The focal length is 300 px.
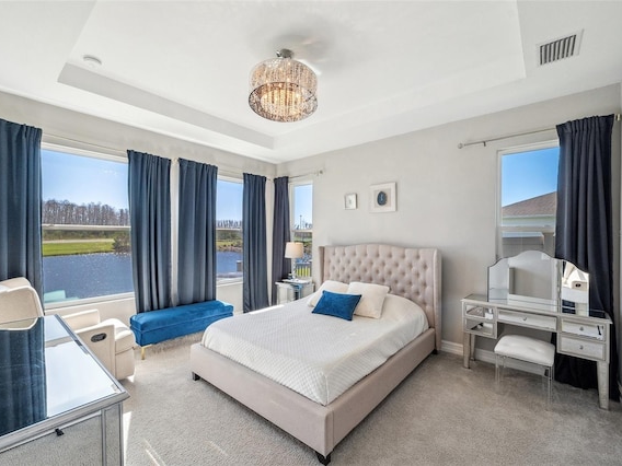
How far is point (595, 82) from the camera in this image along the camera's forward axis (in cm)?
256

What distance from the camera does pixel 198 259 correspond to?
13.5 feet

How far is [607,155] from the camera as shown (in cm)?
255

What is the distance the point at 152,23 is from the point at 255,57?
765mm

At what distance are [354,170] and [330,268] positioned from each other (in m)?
1.48

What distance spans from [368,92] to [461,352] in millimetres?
3030

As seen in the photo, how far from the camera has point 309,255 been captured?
16.4ft

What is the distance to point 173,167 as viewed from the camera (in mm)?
3904

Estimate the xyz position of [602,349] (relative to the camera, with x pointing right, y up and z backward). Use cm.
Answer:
(226, -91, -232)

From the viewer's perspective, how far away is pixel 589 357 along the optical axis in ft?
7.78

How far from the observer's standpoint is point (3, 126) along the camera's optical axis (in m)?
2.61

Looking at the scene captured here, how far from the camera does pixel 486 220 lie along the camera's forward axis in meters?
3.21

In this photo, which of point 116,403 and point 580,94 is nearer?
point 116,403

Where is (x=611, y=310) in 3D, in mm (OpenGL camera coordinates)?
(2520, -649, -2511)

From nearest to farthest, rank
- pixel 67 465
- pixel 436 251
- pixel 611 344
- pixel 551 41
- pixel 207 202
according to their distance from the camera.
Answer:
pixel 67 465
pixel 551 41
pixel 611 344
pixel 436 251
pixel 207 202

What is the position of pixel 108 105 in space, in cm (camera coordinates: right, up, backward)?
(-201, 127, -291)

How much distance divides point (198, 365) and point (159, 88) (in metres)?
2.73

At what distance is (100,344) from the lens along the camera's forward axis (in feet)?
8.25

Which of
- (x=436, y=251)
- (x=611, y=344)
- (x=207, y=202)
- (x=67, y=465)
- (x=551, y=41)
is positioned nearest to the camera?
(x=67, y=465)

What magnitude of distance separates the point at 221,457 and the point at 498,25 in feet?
11.3

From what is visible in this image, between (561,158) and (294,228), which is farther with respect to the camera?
(294,228)

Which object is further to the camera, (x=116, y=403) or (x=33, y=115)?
(x=33, y=115)

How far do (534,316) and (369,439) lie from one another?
189 cm
